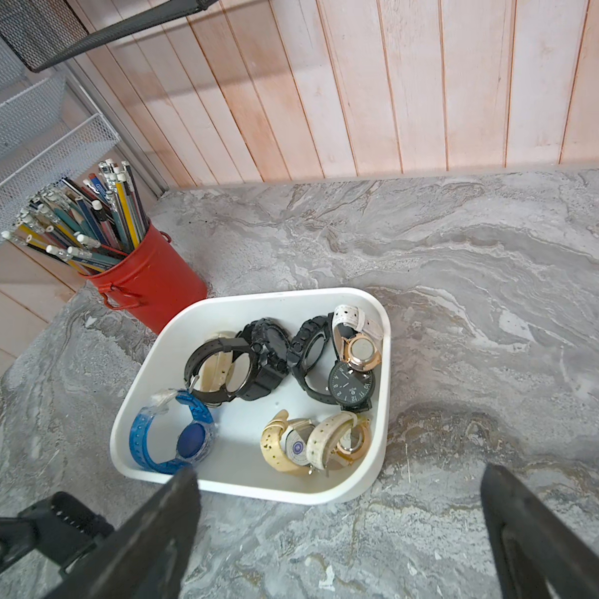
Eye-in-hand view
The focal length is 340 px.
Suppose the blue watch and a cup placed at the exact middle of the image trade positions. Which way does the blue watch travel, left or right? right
A puck slides from the blue watch horizontally toward the left border of the image. Will it go over the image's central vertical line? no
